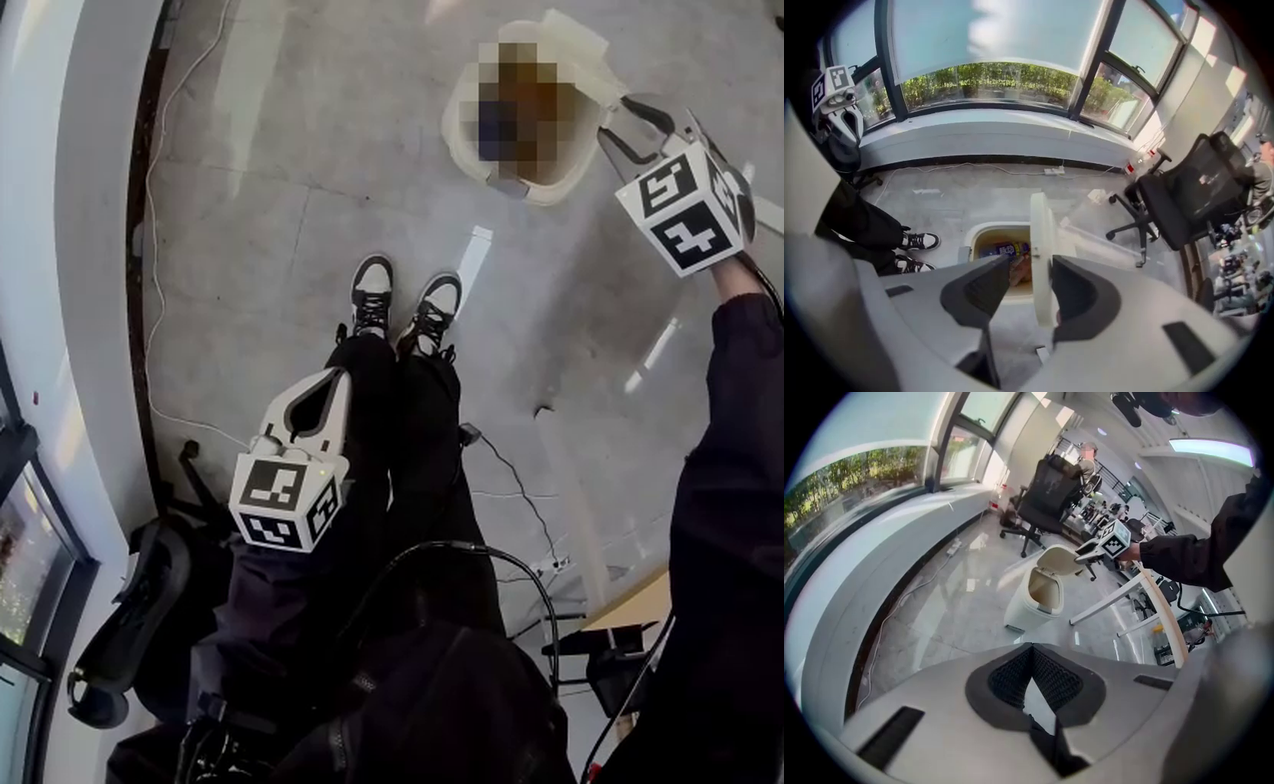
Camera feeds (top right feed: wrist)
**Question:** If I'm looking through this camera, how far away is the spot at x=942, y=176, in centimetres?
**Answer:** Looks like 81.9 centimetres.

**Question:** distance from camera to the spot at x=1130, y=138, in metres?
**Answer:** Roughly 1.084 metres from the viewpoint.

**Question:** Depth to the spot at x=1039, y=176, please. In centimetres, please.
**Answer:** I'd estimate 97.0 centimetres.

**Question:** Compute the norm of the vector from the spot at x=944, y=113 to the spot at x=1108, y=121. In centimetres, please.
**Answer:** Around 166.3 centimetres, point to point.

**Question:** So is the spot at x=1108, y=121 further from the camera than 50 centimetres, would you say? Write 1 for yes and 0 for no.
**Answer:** 1

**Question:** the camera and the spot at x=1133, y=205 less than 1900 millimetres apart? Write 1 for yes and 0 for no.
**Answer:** 1

